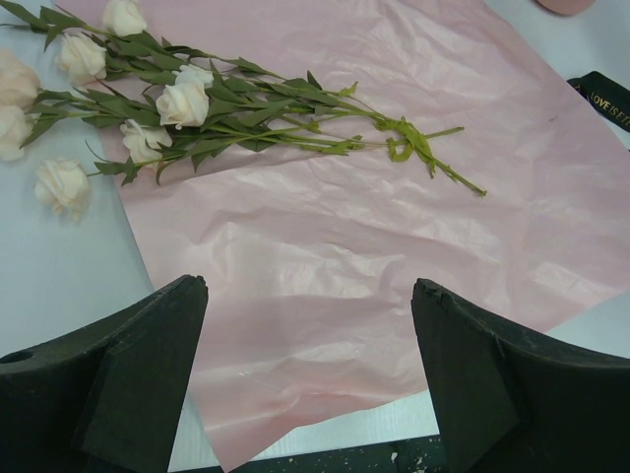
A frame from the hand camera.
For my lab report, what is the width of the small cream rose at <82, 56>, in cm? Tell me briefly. The small cream rose at <82, 56>: about 4.0 cm.
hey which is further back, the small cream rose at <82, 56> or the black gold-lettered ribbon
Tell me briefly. The black gold-lettered ribbon.
